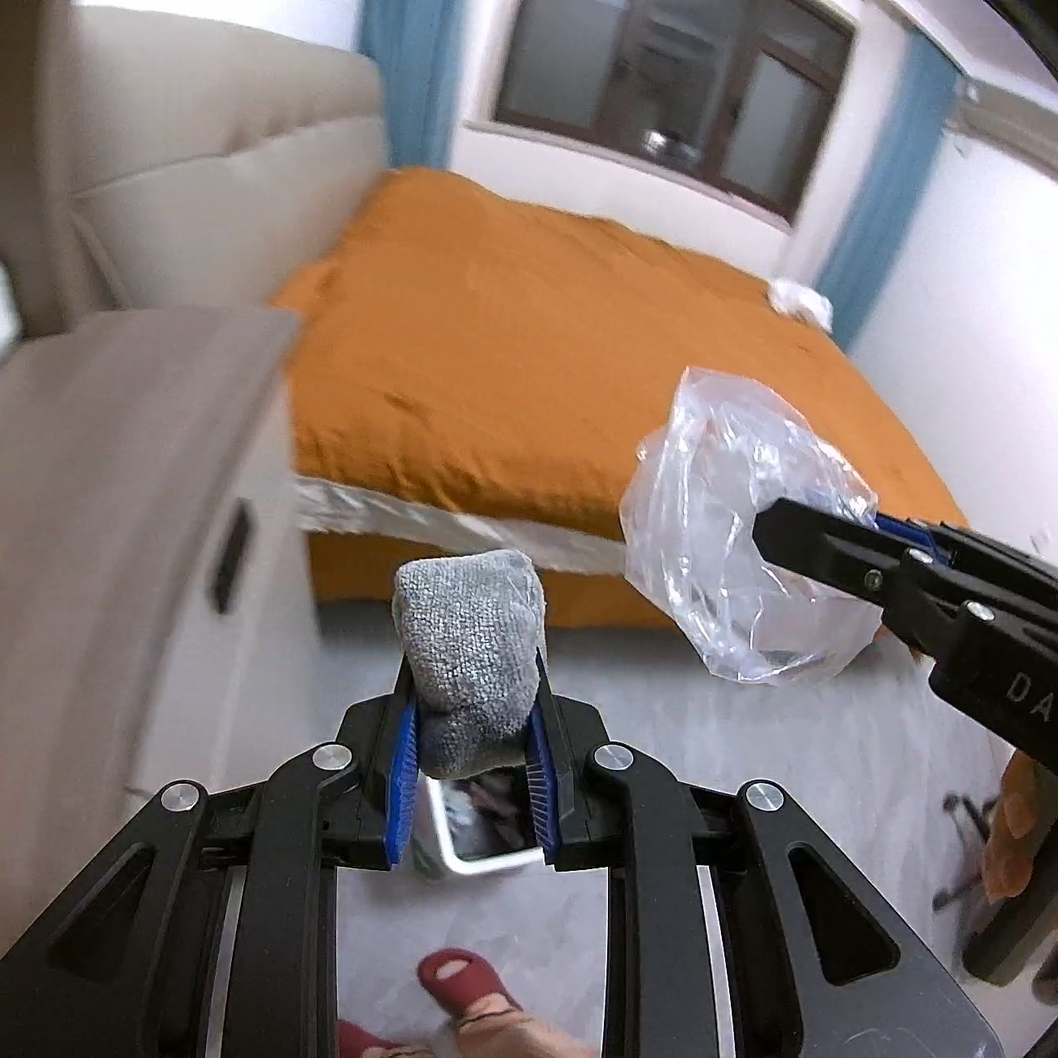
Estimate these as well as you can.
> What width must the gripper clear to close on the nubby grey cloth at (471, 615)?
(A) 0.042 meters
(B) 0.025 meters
(B)
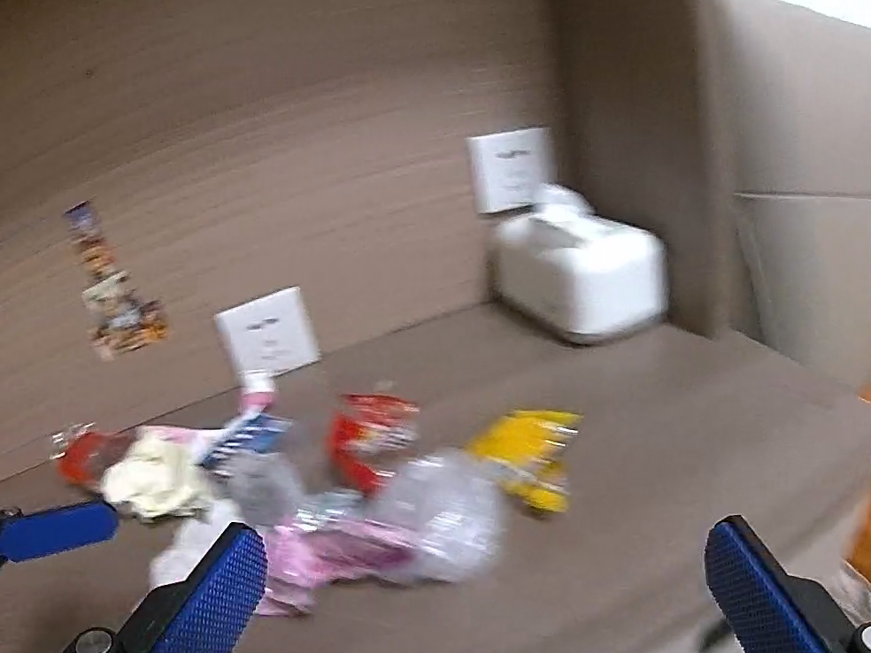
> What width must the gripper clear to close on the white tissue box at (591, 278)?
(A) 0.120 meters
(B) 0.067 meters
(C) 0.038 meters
(A)
